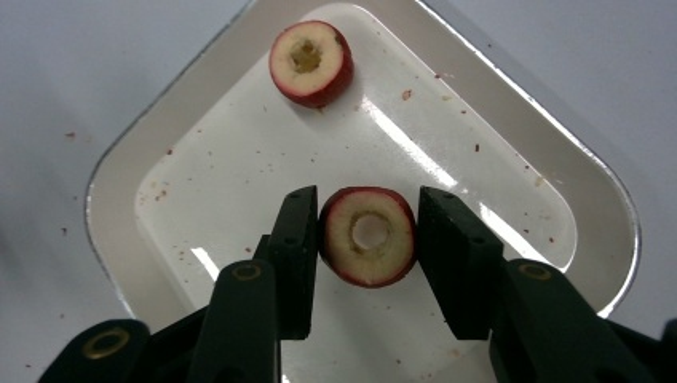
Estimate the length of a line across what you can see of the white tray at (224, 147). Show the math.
Physical span ≈ 17.3 cm
Opposite edges: (97, 169), (589, 151)
Apparent span = sqrt((589 - 97)^2 + (169 - 151)^2) = 492 px
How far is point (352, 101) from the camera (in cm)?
13.1
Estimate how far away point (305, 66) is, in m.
0.123
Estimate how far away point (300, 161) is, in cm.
13.3
